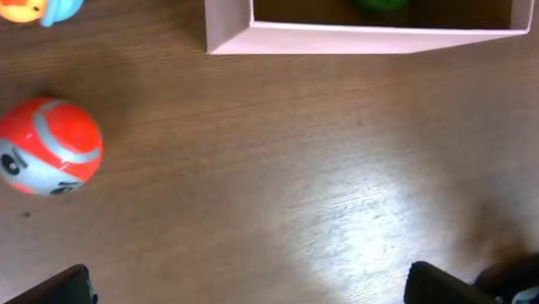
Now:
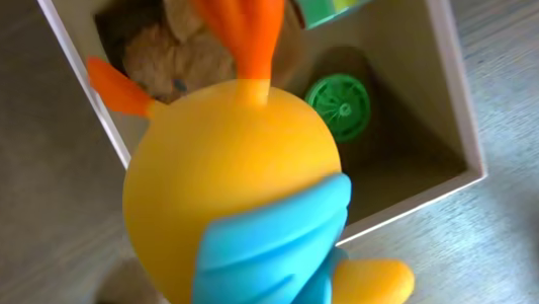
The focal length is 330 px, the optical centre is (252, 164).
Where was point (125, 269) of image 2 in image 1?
[109, 63]
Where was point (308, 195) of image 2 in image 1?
moved
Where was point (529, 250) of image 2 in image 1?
[478, 209]
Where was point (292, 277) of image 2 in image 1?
moved
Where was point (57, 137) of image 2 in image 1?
out of view
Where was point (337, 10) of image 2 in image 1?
out of view
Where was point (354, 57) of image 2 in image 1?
out of view
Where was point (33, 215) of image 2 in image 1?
out of view
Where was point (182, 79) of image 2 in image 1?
out of view
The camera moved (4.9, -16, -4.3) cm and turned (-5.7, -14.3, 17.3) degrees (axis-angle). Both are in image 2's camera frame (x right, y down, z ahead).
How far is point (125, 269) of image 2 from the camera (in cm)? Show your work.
Match in image 1: (109, 63)
Lens distortion: small
Without the rotation = (109, 63) rotated by (5.7, 14.3, -17.3) degrees = (169, 70)
Disparity in y = 70 - 269 = -199 px
Pixels from centre = 70 - 164 = -94 px
Depth = (focal length * move down - pixels from centre * move ahead) / disparity = (330 * (-16) - (-94) * (-4.3)) / (-199) = (-5280 - 404.2) / (-199) = -5684.2 / (-199) = 28.6 cm
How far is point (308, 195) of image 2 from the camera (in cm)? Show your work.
Match in image 1: it moved, so can't triangulate
Estimated depth: about 7.2 cm
